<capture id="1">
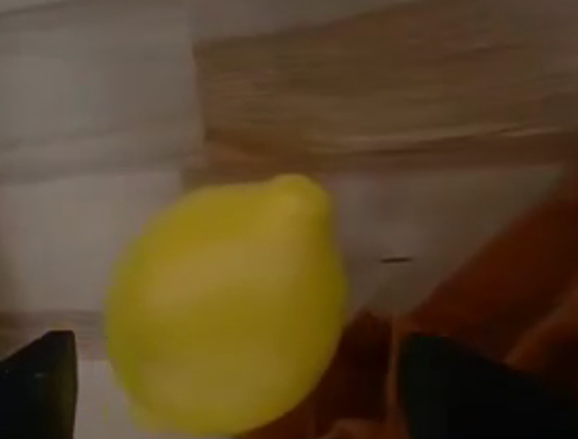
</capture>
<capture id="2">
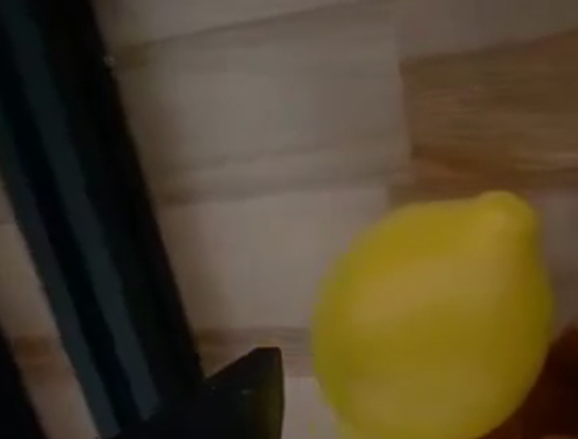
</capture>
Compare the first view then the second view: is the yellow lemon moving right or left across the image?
right
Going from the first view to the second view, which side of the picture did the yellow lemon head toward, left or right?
right
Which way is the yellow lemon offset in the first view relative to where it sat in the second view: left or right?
left
